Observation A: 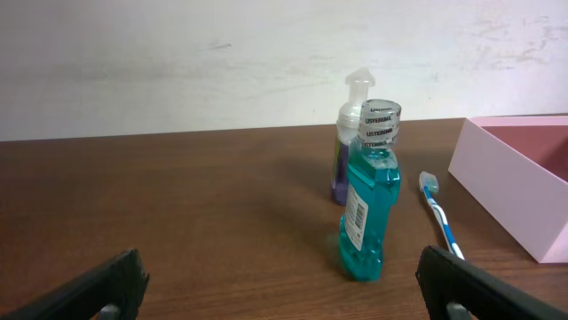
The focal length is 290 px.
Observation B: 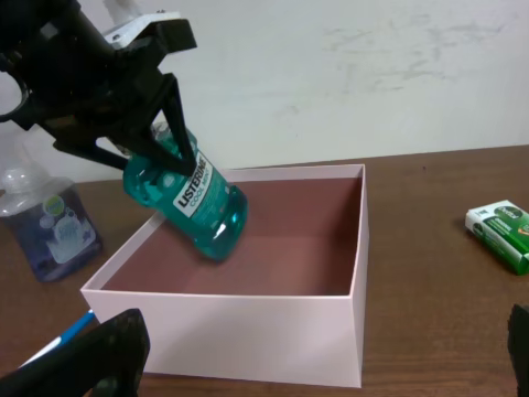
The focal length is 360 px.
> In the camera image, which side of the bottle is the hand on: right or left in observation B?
Right.
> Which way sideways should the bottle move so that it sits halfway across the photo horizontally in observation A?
Left.
